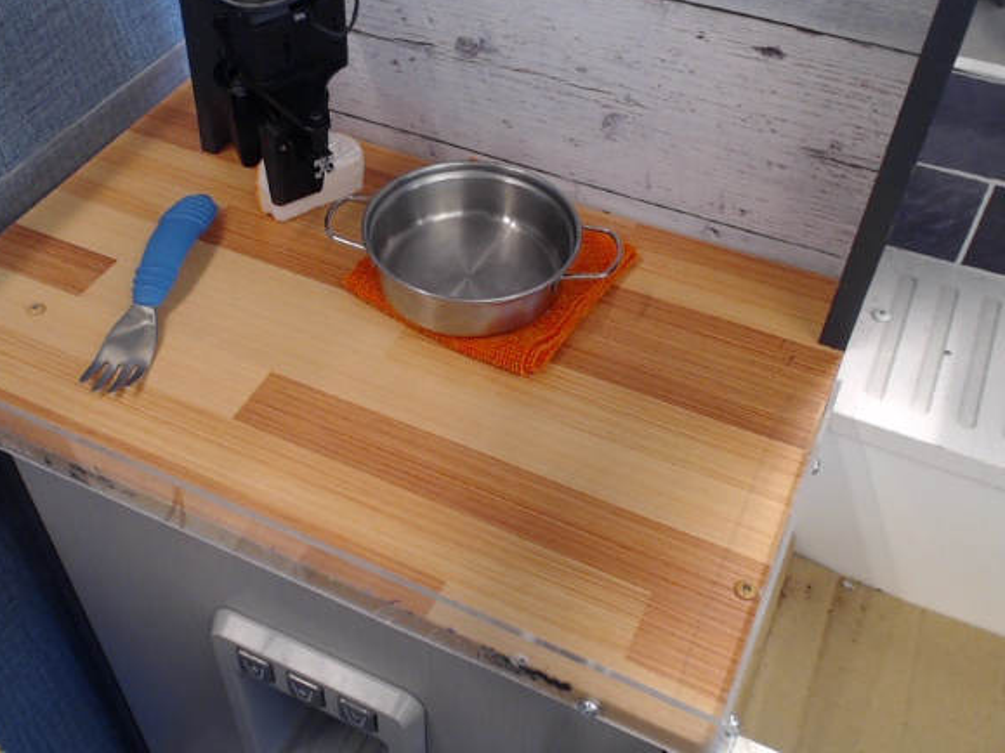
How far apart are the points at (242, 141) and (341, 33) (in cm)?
8.6
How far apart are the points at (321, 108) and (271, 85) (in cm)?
2.8
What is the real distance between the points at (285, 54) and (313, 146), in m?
0.04
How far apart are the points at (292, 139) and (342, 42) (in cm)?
5.1
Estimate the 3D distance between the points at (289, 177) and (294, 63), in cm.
5.9
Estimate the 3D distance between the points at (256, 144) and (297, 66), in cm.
7.3
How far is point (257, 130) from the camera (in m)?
0.54
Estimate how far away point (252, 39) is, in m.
0.46
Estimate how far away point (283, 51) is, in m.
0.47
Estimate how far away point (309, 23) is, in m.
0.47
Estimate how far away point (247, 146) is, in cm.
53.9
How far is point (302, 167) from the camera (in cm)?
51.3
